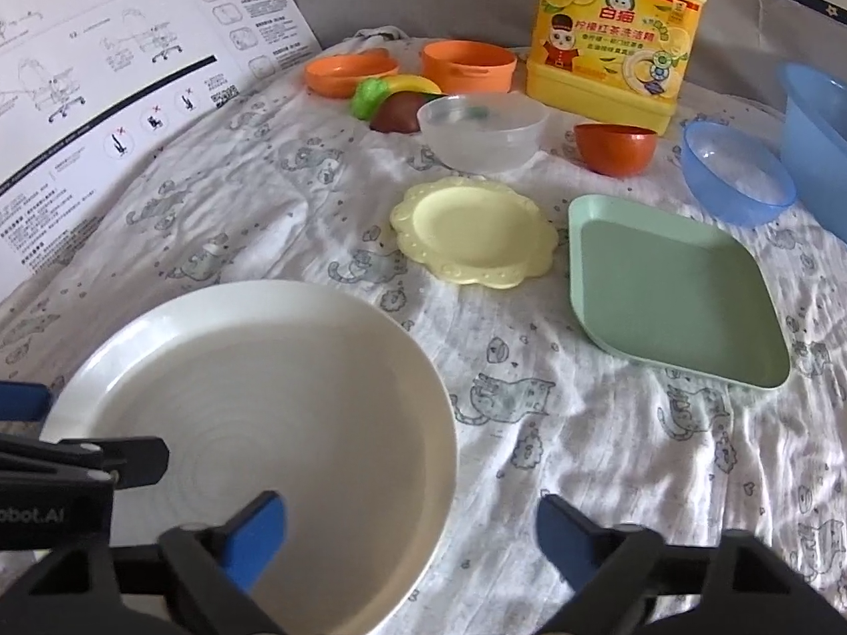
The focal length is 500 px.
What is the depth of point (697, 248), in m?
0.294
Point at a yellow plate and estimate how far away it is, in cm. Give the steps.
Position in the image: (473, 231)
Edges: (391, 220), (557, 243)
Size in the image = √((557 - 391)² + (243 - 220)²) = 168 px
Actual size ≈ 9.9 cm
Depth = focal length × actual size / size in the image = 500 × 9.9 / 168 = 29.5 cm
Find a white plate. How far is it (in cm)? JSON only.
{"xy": [288, 388], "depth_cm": 22.2}
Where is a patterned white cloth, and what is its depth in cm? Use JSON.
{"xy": [276, 185], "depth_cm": 32.7}
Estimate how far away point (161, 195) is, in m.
0.334
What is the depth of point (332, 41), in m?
0.592
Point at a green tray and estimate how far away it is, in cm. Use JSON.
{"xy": [666, 288], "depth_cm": 26.9}
